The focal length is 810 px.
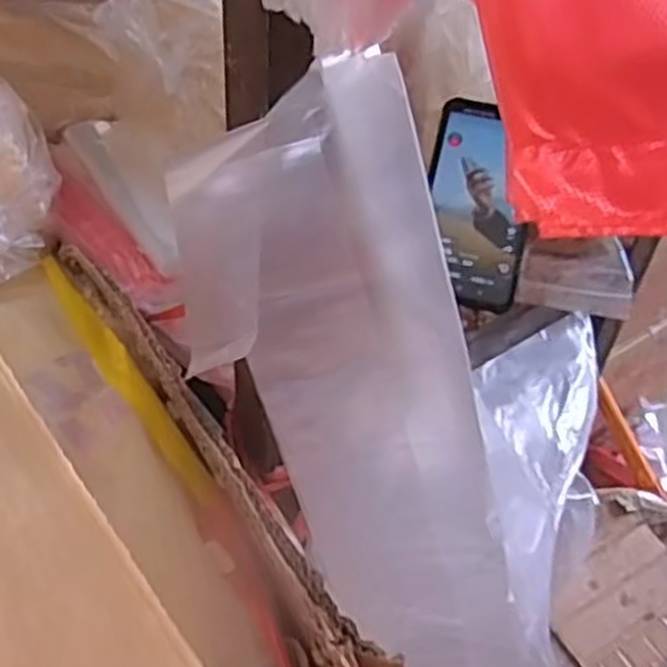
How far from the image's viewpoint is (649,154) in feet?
0.512

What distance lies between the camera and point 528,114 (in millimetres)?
168

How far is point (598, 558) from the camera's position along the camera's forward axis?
90.1 centimetres

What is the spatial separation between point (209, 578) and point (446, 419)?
0.525 ft

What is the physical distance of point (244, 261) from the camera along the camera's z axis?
0.958 feet

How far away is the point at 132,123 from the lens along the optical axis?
2.092 ft

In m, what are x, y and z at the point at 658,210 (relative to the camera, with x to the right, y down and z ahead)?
(0.059, -0.023, 0.159)

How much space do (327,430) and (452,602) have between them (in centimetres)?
11.5

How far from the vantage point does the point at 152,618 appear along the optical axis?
346 millimetres

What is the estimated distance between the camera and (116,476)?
17.37 inches

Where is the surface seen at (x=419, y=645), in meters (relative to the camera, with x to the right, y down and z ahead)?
(0.039, 0.149, 0.413)

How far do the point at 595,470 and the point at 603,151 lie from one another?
101.6 cm

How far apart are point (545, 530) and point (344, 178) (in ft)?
0.939

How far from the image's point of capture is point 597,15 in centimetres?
15.0

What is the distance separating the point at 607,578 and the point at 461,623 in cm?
53.6

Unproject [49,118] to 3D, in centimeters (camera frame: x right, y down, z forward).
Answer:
(-24.4, -18.5, 65.4)

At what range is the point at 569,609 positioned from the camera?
2.820ft

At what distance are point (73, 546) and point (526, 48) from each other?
29.8 cm
